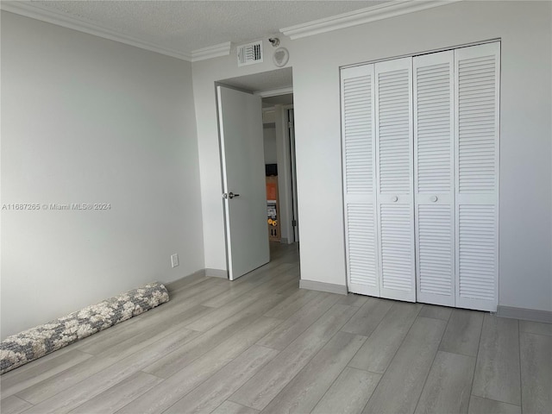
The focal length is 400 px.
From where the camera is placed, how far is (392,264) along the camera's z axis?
3.34 metres

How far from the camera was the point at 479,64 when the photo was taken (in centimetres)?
284

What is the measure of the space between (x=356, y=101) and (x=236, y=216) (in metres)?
1.71

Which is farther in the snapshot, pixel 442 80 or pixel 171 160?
pixel 171 160

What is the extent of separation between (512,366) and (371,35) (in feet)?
8.32

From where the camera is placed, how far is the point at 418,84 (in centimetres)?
307

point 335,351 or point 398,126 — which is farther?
point 398,126

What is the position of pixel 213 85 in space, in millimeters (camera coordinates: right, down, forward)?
(-644, -1247, 4090)

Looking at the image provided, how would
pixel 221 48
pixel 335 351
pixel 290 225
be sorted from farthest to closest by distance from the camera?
1. pixel 290 225
2. pixel 221 48
3. pixel 335 351

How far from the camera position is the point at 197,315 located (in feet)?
10.7

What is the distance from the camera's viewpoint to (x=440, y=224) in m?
3.10

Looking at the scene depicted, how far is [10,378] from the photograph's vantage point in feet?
7.96

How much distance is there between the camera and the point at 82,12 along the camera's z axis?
114 inches

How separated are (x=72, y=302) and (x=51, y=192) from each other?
859mm

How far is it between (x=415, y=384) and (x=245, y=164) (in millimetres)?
2857

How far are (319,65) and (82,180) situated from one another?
2179mm

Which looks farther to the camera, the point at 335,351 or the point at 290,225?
the point at 290,225

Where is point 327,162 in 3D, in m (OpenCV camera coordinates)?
(0.45, -0.39, 3.51)

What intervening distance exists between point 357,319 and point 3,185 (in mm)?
2654

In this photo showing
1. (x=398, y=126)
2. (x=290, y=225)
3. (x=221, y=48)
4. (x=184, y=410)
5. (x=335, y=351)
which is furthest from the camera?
(x=290, y=225)

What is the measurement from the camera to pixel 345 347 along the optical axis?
2.59m

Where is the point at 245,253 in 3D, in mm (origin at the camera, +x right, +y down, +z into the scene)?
(-336, 507, 4367)

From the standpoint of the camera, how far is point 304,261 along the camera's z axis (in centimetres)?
378
